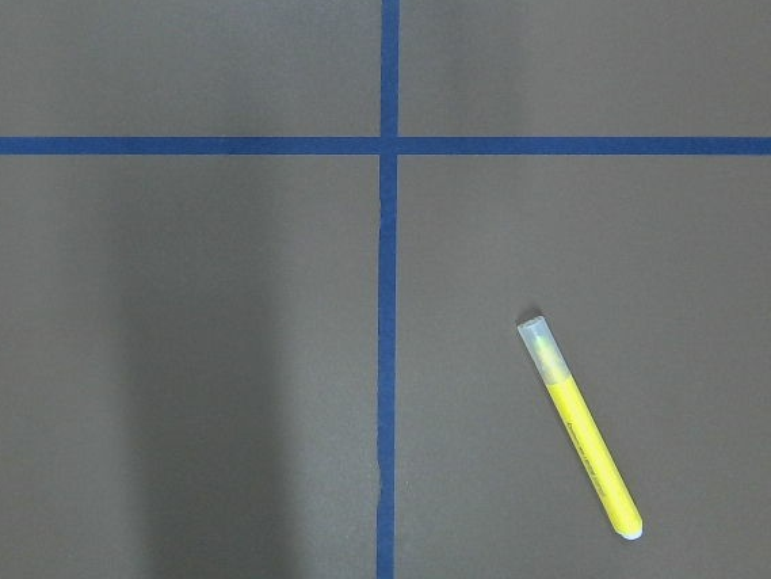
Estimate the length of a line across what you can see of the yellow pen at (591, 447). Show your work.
Actual size: about 13.7 cm
Opposite edges: (529, 320), (635, 538)
Apparent size = sqrt((635 - 529)^2 + (538 - 320)^2) = 242 px
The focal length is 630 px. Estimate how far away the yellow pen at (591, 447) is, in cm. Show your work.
Distance = focal length * actual size / apparent size = 630 * 13.7 / 242 = 35.7 cm
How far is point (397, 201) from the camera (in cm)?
35.6
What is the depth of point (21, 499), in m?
0.37
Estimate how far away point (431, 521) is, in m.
0.36
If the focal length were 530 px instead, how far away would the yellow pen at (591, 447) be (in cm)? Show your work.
Distance = focal length * actual size / apparent size = 530 * 13.7 / 242 = 30.0 cm
